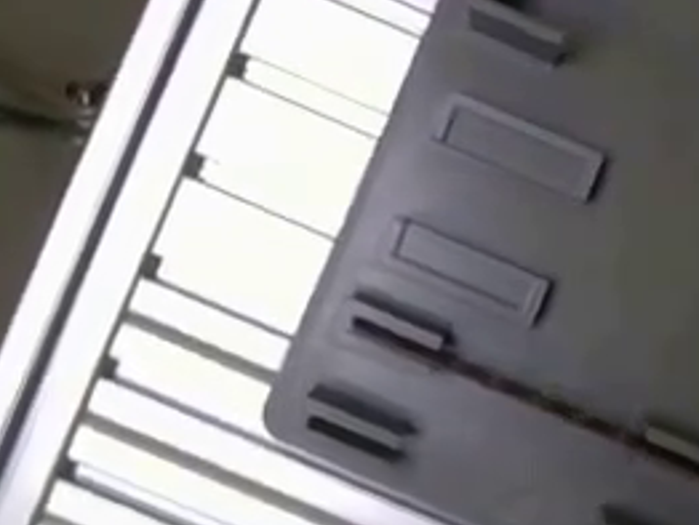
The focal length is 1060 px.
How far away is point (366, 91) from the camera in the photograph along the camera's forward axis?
0.38 m

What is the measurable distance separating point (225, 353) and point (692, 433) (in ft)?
0.55

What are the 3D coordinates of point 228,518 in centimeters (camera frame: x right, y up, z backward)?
(-4.2, -9.2, -39.0)

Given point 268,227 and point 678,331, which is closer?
point 678,331

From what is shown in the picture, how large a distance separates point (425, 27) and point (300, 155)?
0.209ft

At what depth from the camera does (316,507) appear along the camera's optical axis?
1.263 feet

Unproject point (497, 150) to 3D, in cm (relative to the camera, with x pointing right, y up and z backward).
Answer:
(5.1, 3.8, -35.9)

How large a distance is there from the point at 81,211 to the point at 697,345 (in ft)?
0.73

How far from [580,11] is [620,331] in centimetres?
11.3

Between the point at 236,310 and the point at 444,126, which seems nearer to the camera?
the point at 444,126

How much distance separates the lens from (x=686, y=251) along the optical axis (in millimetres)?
356

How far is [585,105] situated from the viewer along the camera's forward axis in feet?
1.18

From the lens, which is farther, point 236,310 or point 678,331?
point 236,310

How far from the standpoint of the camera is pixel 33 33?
123.5 cm

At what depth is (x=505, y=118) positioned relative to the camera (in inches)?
14.00

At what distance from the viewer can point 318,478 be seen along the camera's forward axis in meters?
0.38

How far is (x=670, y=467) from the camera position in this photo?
0.35m

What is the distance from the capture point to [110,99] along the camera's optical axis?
1.284 ft

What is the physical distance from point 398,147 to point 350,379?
0.08 metres

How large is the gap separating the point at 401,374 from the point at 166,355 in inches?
3.37

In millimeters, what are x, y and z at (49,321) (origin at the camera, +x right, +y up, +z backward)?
(-105, -21, -396)
